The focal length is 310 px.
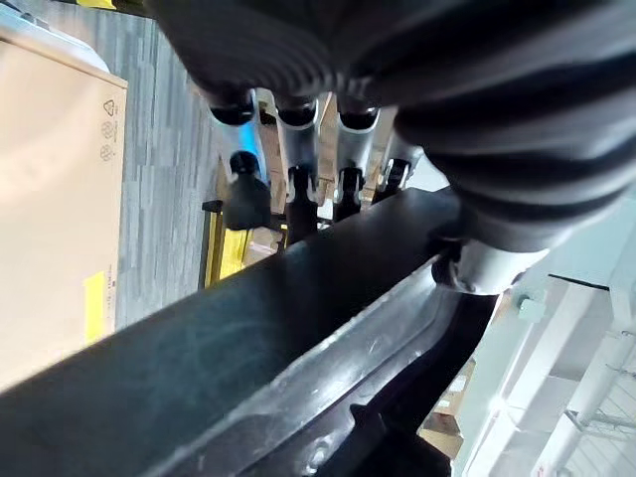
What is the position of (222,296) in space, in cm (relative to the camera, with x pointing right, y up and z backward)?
(-2.9, -1.2, -8.9)

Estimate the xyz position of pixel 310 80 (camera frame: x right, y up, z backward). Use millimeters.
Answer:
(-3, 40, -72)

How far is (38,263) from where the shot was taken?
336 millimetres

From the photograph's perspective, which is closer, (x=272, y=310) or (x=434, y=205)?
(x=272, y=310)

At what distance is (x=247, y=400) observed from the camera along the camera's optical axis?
0.08 m

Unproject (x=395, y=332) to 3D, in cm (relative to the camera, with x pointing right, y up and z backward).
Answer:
(3.9, -4.2, -17.1)

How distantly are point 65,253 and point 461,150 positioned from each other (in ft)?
1.49

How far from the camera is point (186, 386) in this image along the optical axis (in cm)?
7.3

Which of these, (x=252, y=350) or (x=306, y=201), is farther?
(x=306, y=201)

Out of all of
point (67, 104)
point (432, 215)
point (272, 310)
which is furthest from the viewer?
point (67, 104)

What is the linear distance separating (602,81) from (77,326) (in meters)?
0.54

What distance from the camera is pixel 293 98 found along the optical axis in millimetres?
104

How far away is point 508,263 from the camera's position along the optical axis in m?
0.09

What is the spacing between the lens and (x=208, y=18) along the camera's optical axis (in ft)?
0.20

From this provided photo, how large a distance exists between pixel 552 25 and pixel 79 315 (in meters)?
0.54

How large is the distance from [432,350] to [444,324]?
20mm

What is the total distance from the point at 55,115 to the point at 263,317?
36.6 centimetres

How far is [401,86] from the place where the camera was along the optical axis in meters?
0.06

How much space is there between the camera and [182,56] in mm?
77

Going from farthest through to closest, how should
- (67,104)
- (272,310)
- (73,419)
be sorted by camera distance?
(67,104) → (272,310) → (73,419)

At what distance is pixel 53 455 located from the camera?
0.06 meters

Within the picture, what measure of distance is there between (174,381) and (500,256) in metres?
0.09

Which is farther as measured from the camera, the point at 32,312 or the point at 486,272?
the point at 32,312
